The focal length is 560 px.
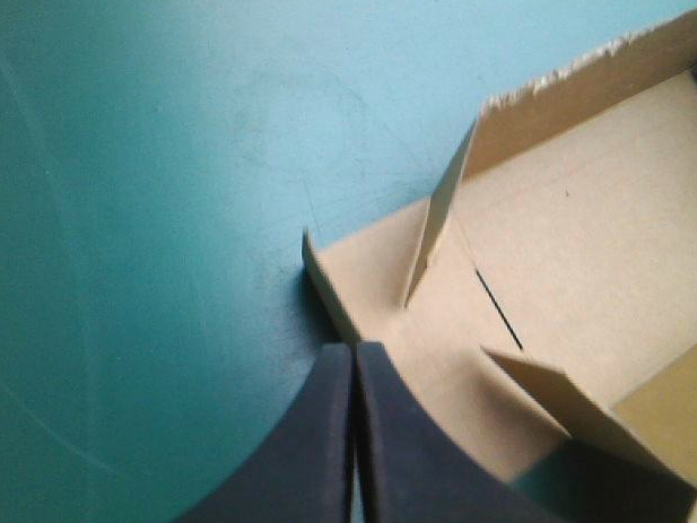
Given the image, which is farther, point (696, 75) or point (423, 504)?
point (696, 75)

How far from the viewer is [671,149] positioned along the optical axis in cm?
42.7

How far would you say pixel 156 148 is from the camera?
37.5 cm

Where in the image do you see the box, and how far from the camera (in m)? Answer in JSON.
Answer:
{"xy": [576, 219], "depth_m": 0.403}

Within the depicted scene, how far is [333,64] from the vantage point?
0.409m

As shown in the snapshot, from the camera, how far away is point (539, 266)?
39.2 centimetres

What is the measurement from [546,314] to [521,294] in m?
0.022

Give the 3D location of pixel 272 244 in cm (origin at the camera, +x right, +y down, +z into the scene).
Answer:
(-5.1, -1.1, 37.4)

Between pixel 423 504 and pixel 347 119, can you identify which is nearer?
pixel 423 504

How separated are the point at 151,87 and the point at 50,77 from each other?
6.5 cm

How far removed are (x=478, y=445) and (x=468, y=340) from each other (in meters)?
0.065

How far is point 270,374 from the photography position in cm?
35.7

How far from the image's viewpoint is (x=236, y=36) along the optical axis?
402 mm

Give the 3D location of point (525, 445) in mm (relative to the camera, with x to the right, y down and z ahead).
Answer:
(113, 118, 366)

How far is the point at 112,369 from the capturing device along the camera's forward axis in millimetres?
343

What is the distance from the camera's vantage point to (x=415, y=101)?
16.26 inches
